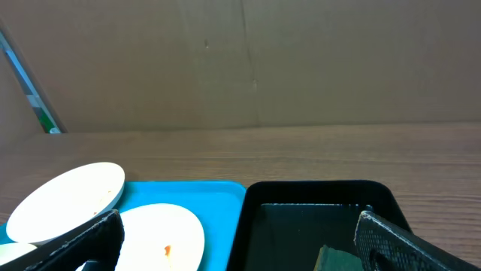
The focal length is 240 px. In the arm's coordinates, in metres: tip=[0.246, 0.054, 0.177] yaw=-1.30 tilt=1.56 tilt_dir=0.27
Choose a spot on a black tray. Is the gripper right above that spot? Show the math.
Black tray: at (299, 214)
Where the gripper would land: below the picture
Offset right in the picture ≈ 0.059 m
Offset up in the picture ≈ 0.192 m
Picture right, in the arm's axes = (cos(yaw), sin(yaw)) = (cos(-1.30), sin(-1.30)) = (0.267, -0.964)
Picture up, in the arm's axes = (-sin(yaw), cos(yaw)) = (0.964, 0.267)
Move = offset right × picture right + offset up × picture up = 0.059 × (0.267, -0.964) + 0.192 × (0.964, 0.267) = (0.201, -0.006) m
Target = tip + move = (0.246, 0.054) + (0.201, -0.006) = (0.447, 0.048) m
Length of the move = √(0.201² + (-0.006)²) = 0.201 m
Lined up (within 0.02 m)? 0.201 ≥ 0.02, so no
